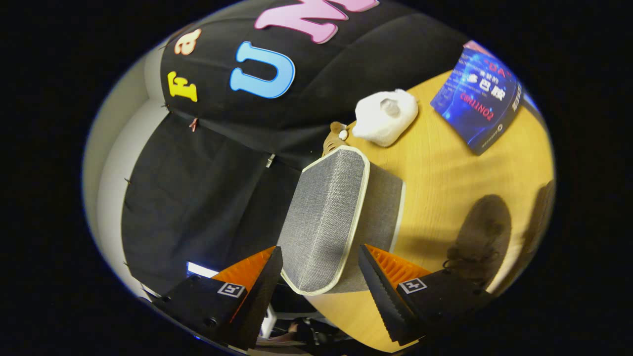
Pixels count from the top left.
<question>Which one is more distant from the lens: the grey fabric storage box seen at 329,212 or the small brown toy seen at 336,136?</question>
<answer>small brown toy</answer>
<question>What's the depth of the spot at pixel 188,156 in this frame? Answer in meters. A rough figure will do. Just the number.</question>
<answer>0.87</answer>
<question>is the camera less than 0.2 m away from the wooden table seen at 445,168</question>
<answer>No.</answer>
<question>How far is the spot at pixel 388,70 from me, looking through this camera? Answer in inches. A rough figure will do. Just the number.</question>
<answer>15</answer>
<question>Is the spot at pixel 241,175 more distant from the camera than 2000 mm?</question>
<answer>No.</answer>
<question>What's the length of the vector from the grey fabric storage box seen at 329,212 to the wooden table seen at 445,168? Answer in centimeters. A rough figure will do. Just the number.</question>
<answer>24</answer>
